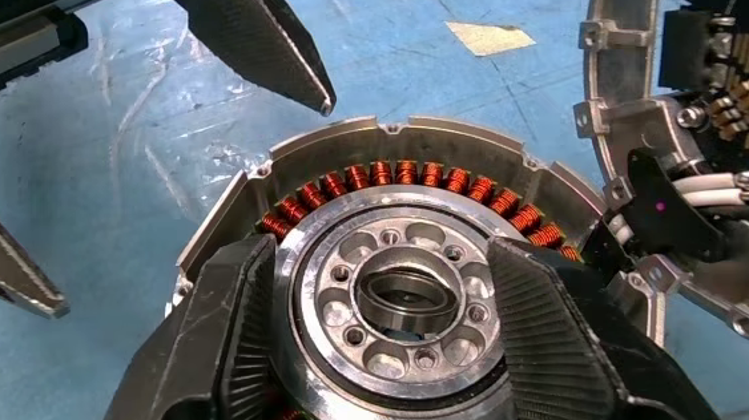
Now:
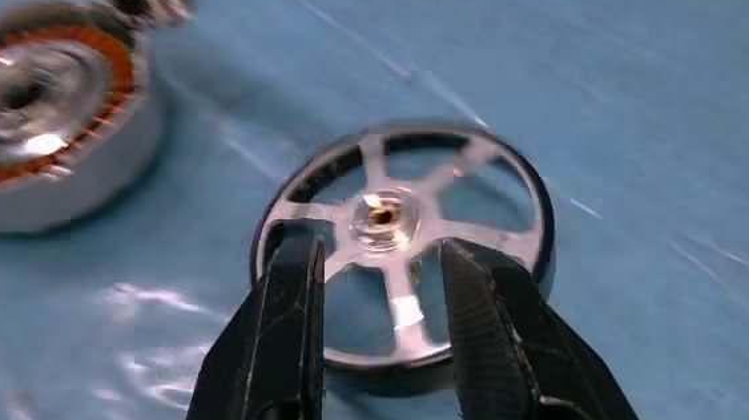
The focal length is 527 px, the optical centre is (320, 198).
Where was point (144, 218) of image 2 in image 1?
out of view
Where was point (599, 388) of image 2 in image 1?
on the gripper
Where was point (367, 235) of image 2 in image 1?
out of view
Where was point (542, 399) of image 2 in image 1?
on the gripper
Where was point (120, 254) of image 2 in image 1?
out of view
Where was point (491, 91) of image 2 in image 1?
out of view
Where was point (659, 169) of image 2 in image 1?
out of view
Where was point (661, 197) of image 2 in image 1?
out of view
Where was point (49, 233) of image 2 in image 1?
out of view
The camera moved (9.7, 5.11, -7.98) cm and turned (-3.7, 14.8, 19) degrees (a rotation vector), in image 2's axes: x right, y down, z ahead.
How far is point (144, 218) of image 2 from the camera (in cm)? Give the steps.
In image 1: out of view, so can't triangulate
Estimated depth ≈ 18.0 cm
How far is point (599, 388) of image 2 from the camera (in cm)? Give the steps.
In image 1: it moves with the camera, so can't triangulate
Estimated depth ≈ 6.2 cm
